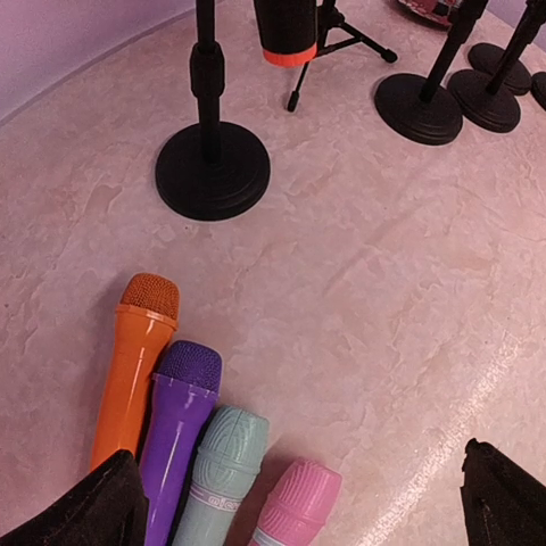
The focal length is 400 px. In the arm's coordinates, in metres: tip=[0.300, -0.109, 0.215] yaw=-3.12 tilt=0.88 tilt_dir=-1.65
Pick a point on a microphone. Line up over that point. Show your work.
Microphone: pixel (232, 448)
Where the gripper would land: (268, 452)
Error right in the image ≈ -0.026 m
Error up in the image ≈ 0.004 m
Image right, in the arm's axes = (cos(yaw), sin(yaw)) = (cos(-3.12), sin(-3.12)) = (-1.000, -0.022)
Image up, in the arm's axes = (-sin(yaw), cos(yaw)) = (0.022, -1.000)
Move = error right · image right + error up · image up = -0.026 · (-1.000, -0.022) + 0.004 · (0.022, -1.000) = (0.026, -0.003) m
Target = tip + move = (0.300, -0.109) + (0.026, -0.003) = (0.326, -0.112) m
Length of the move = √(0.026² + (-0.003)²) = 0.026 m
Already lined up (within 0.02 m)? 0.026 ≥ 0.02, so no
